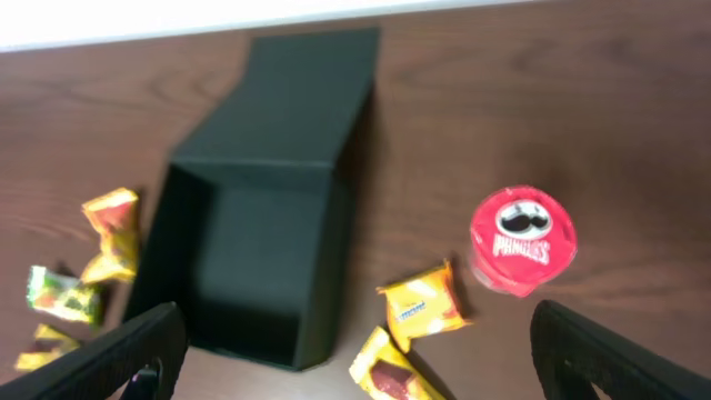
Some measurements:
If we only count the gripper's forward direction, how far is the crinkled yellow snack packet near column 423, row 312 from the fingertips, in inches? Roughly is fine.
7 inches.
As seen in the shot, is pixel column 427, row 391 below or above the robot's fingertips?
Below.
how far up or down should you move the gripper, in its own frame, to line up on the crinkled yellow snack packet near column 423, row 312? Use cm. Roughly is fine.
Down 16 centimetres.
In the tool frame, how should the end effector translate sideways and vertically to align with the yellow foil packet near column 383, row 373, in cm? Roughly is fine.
Right 3 centimetres, down 21 centimetres.
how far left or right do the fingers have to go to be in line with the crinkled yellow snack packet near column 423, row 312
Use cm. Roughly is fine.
Right 6 centimetres.
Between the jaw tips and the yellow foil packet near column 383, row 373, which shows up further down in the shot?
The yellow foil packet near column 383, row 373.
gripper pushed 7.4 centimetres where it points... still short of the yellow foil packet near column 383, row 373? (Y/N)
Y.
